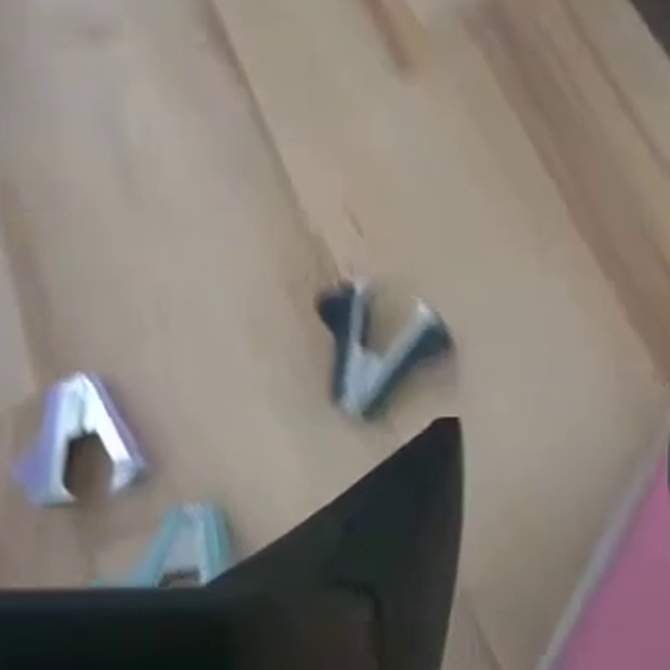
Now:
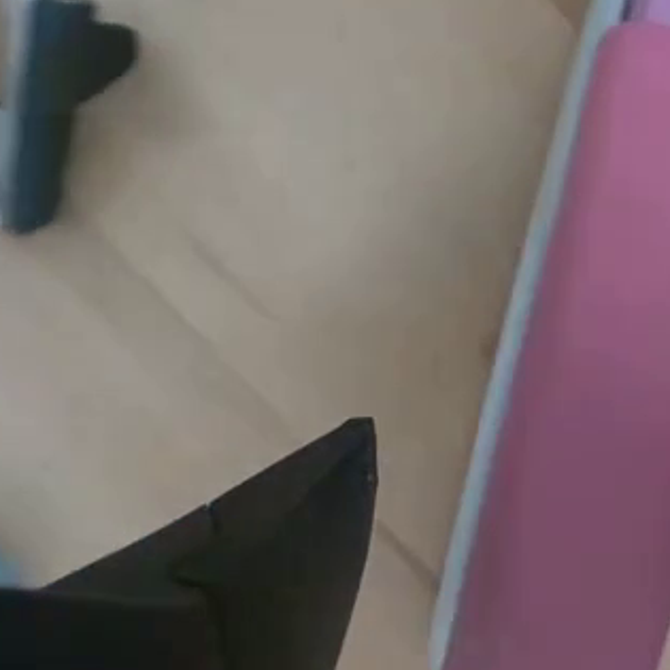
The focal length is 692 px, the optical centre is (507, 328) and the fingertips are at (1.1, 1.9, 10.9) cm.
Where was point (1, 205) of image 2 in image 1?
[360, 403]
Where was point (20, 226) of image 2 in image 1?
[364, 415]
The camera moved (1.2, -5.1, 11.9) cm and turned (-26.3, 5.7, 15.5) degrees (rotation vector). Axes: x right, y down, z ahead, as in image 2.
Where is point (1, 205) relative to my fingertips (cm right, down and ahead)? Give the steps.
Match in image 1: (360, 403)
Lens distortion: small
Without the rotation = (360, 403) rotated by (26.3, -5.7, -15.5) degrees = (260, 127)
Disparity in x = 260 - 1 = 259 px
Pixels from centre = 260 - 507 = -247 px
Depth = (focal length × move right - pixels from centre × move ahead) / disparity = (692 × 1.2 - (-247) × 11.9) / 259 = (830.4 - (-2939.3)) / 259 = 3769.7 / 259 = 14.6 cm
Right of the camera = (x - centre x) × depth / focal length = (1 - 507) × 14.6 / 692 = -10.7 cm
Down from the camera = (y - centre y) × depth / focal length = (205 - 328) × 14.6 / 692 = -2.6 cm
From the fingertips = (right, down, depth) - fingertips = (-10.7, -2.6, 14.6) - (1.1, 1.9, 10.9) = (-11.8, -4.5, 3.7) cm
Between the fingers? no
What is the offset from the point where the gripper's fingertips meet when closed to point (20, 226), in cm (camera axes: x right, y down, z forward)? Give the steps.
Match in image 1: (364, 415)
Lens distortion: small
Without the rotation = (364, 415) rotated by (26.3, -5.7, -15.5) degrees = (269, 139)
Disparity in x = 269 - 20 = 249 px
Pixels from centre = 269 - 507 = -238 px
Depth = (focal length × move right - pixels from centre × move ahead) / disparity = (692 × 1.2 - (-238) × 11.9) / 249 = (830.4 - (-2832.2)) / 249 = 3662.6 / 249 = 14.7 cm
Right of the camera ≈ -10.5 cm
Down from the camera ≈ -2.2 cm
From the fingertips = (right, down, depth) - fingertips = (-10.5, -2.2, 14.7) - (1.1, 1.9, 10.9) = (-11.6, -4.1, 3.8) cm
Between the fingers? no
